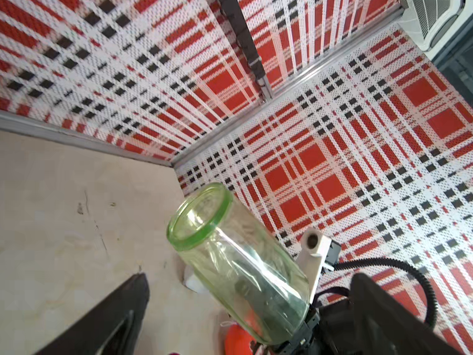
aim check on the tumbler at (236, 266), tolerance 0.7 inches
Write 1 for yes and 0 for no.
0
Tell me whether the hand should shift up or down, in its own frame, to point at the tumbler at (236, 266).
down
